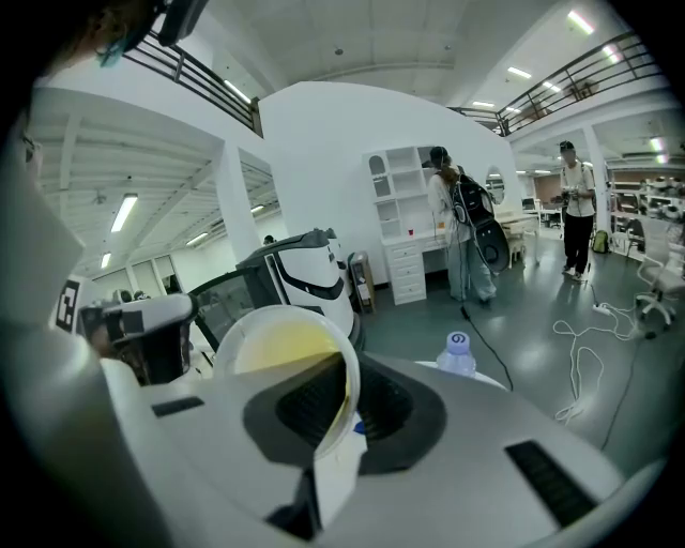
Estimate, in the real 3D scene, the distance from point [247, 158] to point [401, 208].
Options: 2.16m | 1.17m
2.16m
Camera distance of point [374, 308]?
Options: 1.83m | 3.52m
1.83m
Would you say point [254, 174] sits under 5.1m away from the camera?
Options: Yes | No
Yes
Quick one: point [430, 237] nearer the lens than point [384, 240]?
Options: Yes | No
Yes
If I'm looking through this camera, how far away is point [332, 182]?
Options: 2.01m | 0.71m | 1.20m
2.01m
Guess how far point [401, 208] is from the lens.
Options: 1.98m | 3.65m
1.98m
